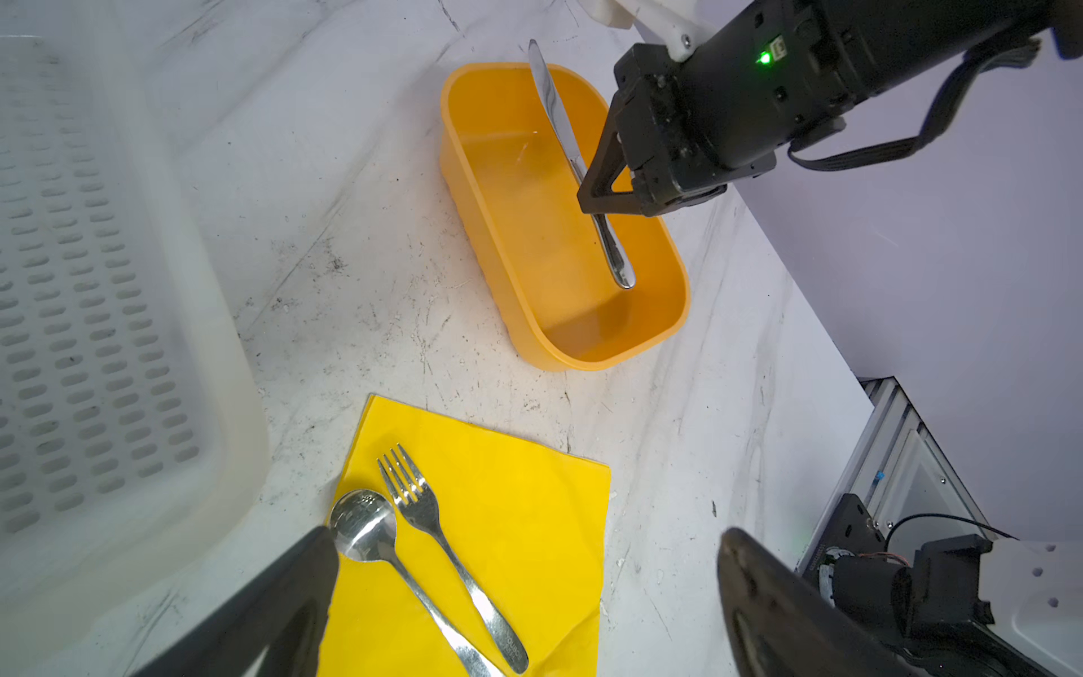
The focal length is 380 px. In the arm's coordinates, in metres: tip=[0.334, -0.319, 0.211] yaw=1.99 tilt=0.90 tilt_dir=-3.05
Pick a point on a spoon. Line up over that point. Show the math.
Spoon: at (362, 513)
Going straight down, the gripper lands at: (423, 515)
Error right in the image ≈ -0.037 m
Error up in the image ≈ 0.002 m
Image right, in the arm's axes = (cos(yaw), sin(yaw)) = (cos(1.99), sin(1.99)) = (-0.407, 0.913)
Image up, in the arm's axes = (-sin(yaw), cos(yaw)) = (-0.913, -0.407)
Move = error right * image right + error up * image up = -0.037 * (-0.407, 0.913) + 0.002 * (-0.913, -0.407) = (0.013, -0.035) m
Goal = tip + move = (0.334, -0.319) + (0.013, -0.035) = (0.347, -0.354) m
Distance to move = sqrt(0.013^2 + (-0.035)^2) = 0.037 m
Already lined up (within 0.02 m)? 0.037 >= 0.02, so no
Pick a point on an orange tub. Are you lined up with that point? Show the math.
Orange tub: at (581, 322)
Going straight down, the gripper lands at: (423, 515)
Error right in the image ≈ 0.126 m
Error up in the image ≈ 0.148 m
Image right, in the arm's axes = (cos(yaw), sin(yaw)) = (cos(1.99), sin(1.99)) = (-0.407, 0.913)
Image up, in the arm's axes = (-sin(yaw), cos(yaw)) = (-0.913, -0.407)
Move = error right * image right + error up * image up = 0.126 * (-0.407, 0.913) + 0.148 * (-0.913, -0.407) = (-0.186, 0.055) m
Goal = tip + move = (0.334, -0.319) + (-0.186, 0.055) = (0.148, -0.264) m
Distance to move = sqrt((-0.186)^2 + 0.055^2) = 0.194 m
Lined up (within 0.02 m)? 0.194 >= 0.02, so no
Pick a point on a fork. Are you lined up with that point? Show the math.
Fork: at (415, 499)
Going straight down, the gripper lands at: (423, 515)
Error right in the image ≈ -0.006 m
Error up in the image ≈ 0.009 m
Image right, in the arm's axes = (cos(yaw), sin(yaw)) = (cos(1.99), sin(1.99)) = (-0.407, 0.913)
Image up, in the arm's axes = (-sin(yaw), cos(yaw)) = (-0.913, -0.407)
Move = error right * image right + error up * image up = -0.006 * (-0.407, 0.913) + 0.009 * (-0.913, -0.407) = (-0.006, -0.009) m
Goal = tip + move = (0.334, -0.319) + (-0.006, -0.009) = (0.328, -0.328) m
Distance to move = sqrt((-0.006)^2 + (-0.009)^2) = 0.011 m
Lined up (within 0.02 m)? 0.011 < 0.02, so yes
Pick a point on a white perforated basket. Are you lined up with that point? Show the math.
White perforated basket: at (133, 429)
Going straight down, the gripper lands at: (423, 515)
Error right in the image ≈ -0.159 m
Error up in the image ≈ 0.044 m
Image right, in the arm's axes = (cos(yaw), sin(yaw)) = (cos(1.99), sin(1.99)) = (-0.407, 0.913)
Image up, in the arm's axes = (-sin(yaw), cos(yaw)) = (-0.913, -0.407)
Move = error right * image right + error up * image up = -0.159 * (-0.407, 0.913) + 0.044 * (-0.913, -0.407) = (0.025, -0.163) m
Goal = tip + move = (0.334, -0.319) + (0.025, -0.163) = (0.359, -0.482) m
Distance to move = sqrt(0.025^2 + (-0.163)^2) = 0.165 m
Lined up (within 0.02 m)? 0.165 >= 0.02, so no
